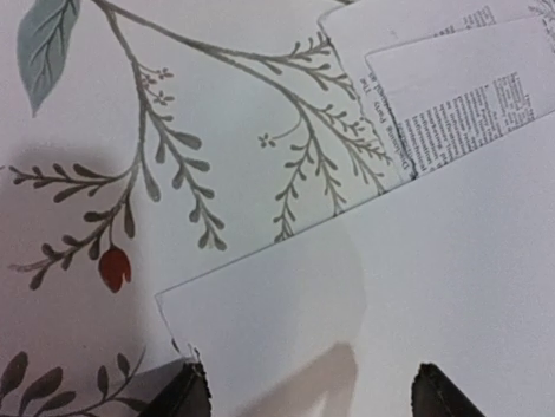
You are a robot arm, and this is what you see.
- Need depth of the surface at 299,196 from the camera. Tell me briefly.
- Close to 11.4 cm.
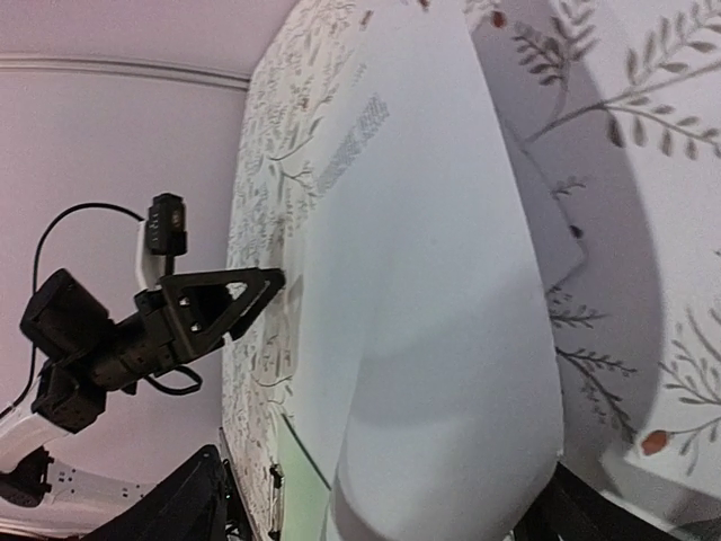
- Need depth of the surface at 281,362 from the camera. Tell me briefly.
- Close to 33.9 cm.
